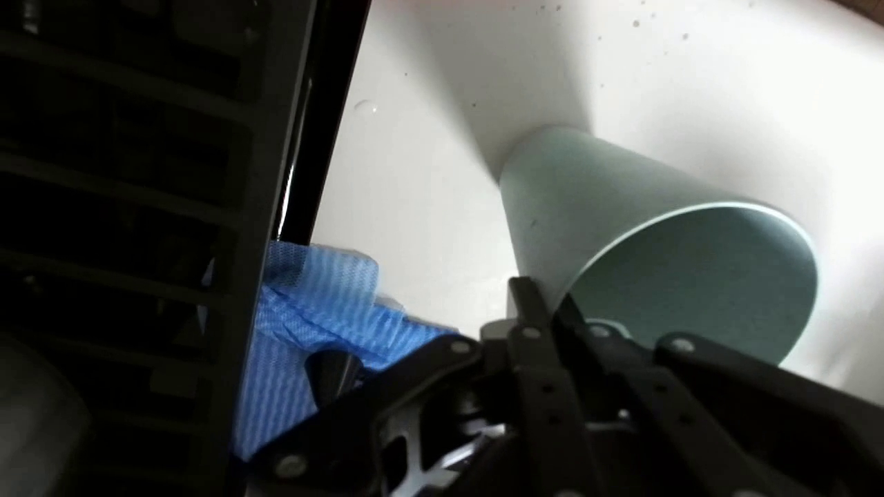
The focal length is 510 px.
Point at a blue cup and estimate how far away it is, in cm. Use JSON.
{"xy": [608, 197], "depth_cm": 16.5}
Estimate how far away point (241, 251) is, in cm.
23.8
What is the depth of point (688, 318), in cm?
20.0
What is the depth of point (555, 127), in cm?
25.1
